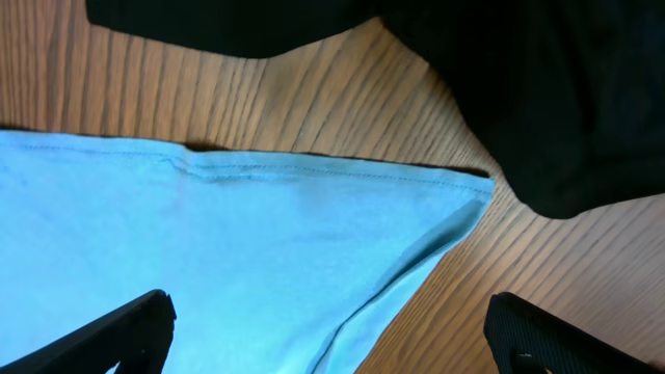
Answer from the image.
Relative to the camera, the spot at pixel (36, 38) sits at a depth of 17.7 centimeters.
Along the camera's viewing axis, the spot at pixel (300, 149) is 19.9 centimeters out.
Behind the spot at pixel (622, 174), at a greater camera distance, sits the spot at pixel (566, 265), by 4.8 centimeters.
The segment joining the spot at pixel (300, 149) and the spot at pixel (87, 37) has a length of 12.6 centimeters.
The image puts the spot at pixel (413, 167) at a depth of 20.2 centimeters.
distance from the spot at pixel (36, 38) to the spot at pixel (622, 174) is roughly 32.5 centimeters
The segment joining the spot at pixel (371, 231) and the spot at pixel (566, 265) has a length of 14.0 centimeters.
